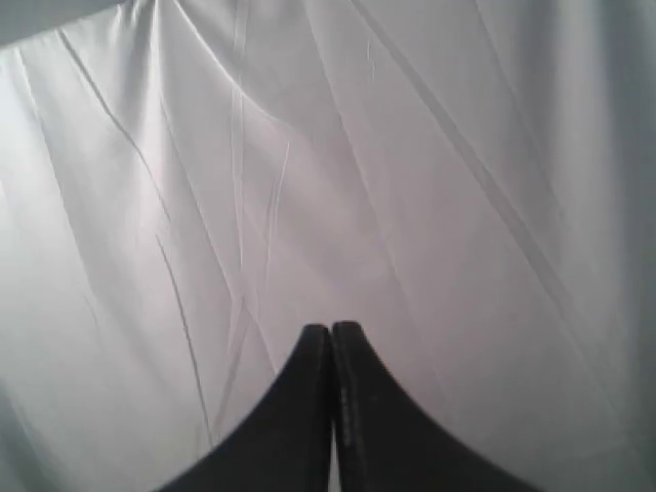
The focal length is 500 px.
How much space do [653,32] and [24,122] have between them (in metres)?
1.200

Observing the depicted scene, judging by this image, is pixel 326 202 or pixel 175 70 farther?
pixel 175 70

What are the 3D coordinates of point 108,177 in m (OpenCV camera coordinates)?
(-0.446, -0.096, 1.039)

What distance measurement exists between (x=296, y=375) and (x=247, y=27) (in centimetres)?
97.7

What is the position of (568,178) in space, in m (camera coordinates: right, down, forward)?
(0.387, -0.074, 0.815)

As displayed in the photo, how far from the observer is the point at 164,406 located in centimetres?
98.9

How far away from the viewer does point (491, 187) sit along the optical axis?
845mm

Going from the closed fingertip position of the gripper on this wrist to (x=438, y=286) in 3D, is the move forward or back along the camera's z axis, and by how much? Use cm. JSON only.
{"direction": "forward", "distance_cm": 73.8}

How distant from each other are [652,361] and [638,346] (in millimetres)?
27

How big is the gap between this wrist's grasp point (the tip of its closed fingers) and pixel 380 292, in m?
0.774

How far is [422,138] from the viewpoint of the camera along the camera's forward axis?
87.5 centimetres

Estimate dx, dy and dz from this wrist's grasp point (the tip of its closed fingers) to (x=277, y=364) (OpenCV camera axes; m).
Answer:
(-0.092, 0.222, 0.809)

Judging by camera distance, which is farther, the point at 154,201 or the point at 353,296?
the point at 154,201

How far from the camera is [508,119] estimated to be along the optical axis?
0.840 meters

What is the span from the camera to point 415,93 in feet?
2.886

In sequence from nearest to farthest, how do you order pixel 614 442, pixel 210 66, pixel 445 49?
pixel 614 442
pixel 445 49
pixel 210 66

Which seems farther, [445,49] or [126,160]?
[126,160]

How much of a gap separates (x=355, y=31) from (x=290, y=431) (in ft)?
3.023

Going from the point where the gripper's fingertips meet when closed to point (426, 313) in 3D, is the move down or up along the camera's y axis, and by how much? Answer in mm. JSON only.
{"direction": "down", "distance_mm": 116}

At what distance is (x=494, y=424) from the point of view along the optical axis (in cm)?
81.5

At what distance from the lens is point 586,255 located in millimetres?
802

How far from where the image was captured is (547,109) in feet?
2.706

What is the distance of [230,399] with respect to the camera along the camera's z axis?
952 mm

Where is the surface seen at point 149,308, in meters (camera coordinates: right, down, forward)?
(-0.351, 0.164, 1.003)

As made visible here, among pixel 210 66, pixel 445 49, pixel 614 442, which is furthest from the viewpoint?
pixel 210 66

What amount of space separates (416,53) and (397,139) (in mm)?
151

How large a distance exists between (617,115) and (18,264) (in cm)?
117.0
